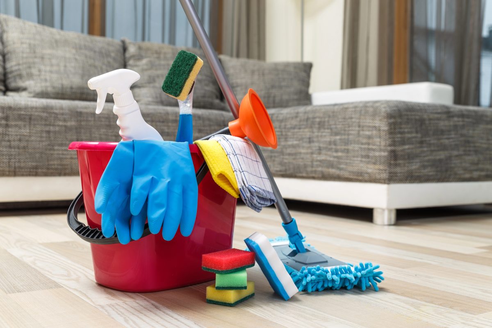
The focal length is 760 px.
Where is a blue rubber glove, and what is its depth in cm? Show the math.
Location: (118, 196)
Edge pixels: (117, 144), (122, 243)
Apparent span = sqrt((122 - 117)^2 + (243 - 144)^2) = 99 px
True span ≈ 18.4 cm
Distance = focal length * true span / apparent span = 760 * 18.4 / 99 = 141.3 cm
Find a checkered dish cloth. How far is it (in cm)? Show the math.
Location: (247, 171)
Edge pixels: (224, 134), (265, 205)
Apparent span = sqrt((265 - 224)^2 + (205 - 134)^2) = 82 px
True span ≈ 16.4 cm
Distance = focal length * true span / apparent span = 760 * 16.4 / 82 = 152.0 cm
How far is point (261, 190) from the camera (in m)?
1.533
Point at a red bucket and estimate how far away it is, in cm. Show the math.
Location: (152, 249)
Edge pixels: (84, 200), (229, 248)
Apparent span = sqrt((229 - 84)^2 + (248 - 200)^2) = 153 px
True span ≈ 30.9 cm
Distance = focal length * true span / apparent span = 760 * 30.9 / 153 = 153.5 cm
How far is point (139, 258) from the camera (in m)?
1.503
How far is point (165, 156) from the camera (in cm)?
142.5
